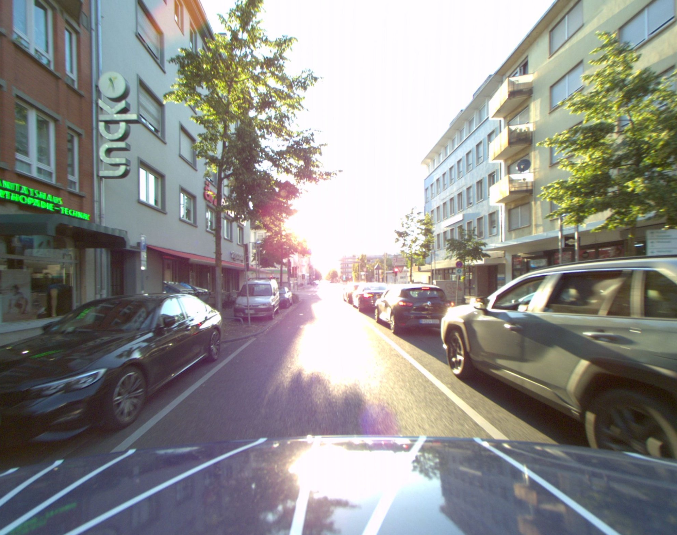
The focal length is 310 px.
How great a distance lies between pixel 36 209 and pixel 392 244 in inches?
1252

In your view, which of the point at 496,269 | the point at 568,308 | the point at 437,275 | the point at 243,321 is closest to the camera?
the point at 568,308

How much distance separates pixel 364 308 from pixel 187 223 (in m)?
9.76

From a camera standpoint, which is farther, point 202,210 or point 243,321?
point 202,210

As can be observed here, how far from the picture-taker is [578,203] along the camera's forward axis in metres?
9.68

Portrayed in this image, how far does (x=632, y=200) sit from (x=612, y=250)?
694 centimetres

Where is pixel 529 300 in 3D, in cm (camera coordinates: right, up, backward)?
(212, -37, -361)

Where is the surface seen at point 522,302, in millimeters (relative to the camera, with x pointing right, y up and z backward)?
(2102, -409, -3709)

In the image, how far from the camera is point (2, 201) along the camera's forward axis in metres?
6.01

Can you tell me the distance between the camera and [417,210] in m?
30.9

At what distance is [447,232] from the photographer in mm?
33335

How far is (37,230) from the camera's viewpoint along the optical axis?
18.5 ft

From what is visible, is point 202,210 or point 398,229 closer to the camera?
point 202,210

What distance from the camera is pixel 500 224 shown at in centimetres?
2353

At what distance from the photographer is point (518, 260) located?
21.6 metres

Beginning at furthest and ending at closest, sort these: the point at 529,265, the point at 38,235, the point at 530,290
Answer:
the point at 529,265, the point at 38,235, the point at 530,290

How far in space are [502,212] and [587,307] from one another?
23.0m

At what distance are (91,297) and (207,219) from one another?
10792 mm

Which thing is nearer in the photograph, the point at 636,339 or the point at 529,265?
the point at 636,339

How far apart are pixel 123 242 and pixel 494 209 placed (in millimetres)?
24199

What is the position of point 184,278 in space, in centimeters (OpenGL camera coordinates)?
(-758, -53, -1472)

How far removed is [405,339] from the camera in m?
8.55

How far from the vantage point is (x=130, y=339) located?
4007mm
